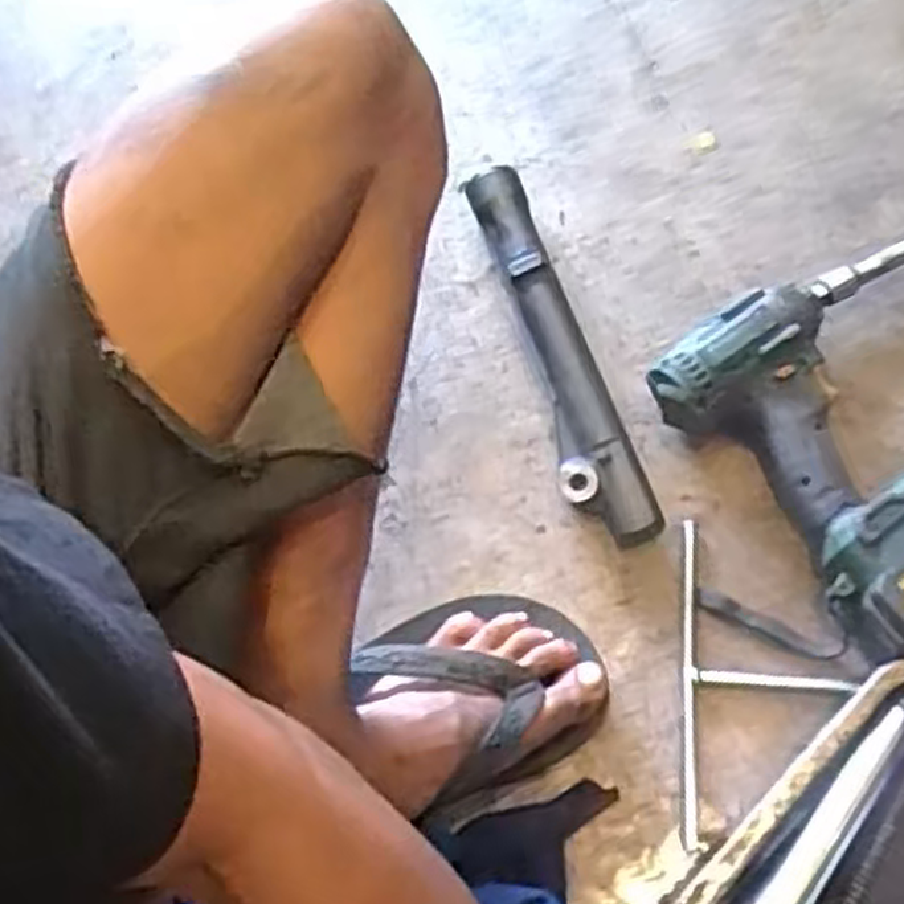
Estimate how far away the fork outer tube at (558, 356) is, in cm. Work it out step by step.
Endpoints: (474, 175), (631, 547)
Physical span ~ 28.3 cm
Span in the image = sqrt((631 - 474)**2 + (547 - 175)**2) = 404 px
Focal length ~ 1060 px
Depth = focal length * physical span / span in the image = 1060 * 28.3 / 404 = 74.3 cm
